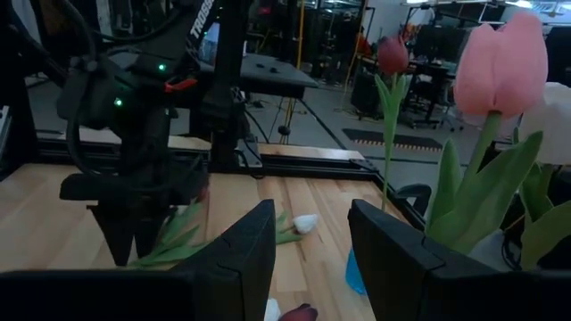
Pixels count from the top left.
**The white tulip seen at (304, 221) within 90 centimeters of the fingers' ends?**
yes

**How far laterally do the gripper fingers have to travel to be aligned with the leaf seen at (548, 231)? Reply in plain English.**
For the fingers to line up with the leaf seen at (548, 231), the hand should shift 15.5 centimeters to the right.

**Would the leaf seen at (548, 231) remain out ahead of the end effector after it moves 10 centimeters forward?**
no

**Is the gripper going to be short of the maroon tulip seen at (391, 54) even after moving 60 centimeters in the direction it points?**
no

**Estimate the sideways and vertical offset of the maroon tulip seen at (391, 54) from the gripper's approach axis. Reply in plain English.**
To center the maroon tulip seen at (391, 54) on the tool axis, the gripper moves 11.3 centimeters to the right and 5.4 centimeters up.

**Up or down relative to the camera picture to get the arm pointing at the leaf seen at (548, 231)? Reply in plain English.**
From the wrist cam's viewpoint, getting the tool on the leaf seen at (548, 231) means going down.

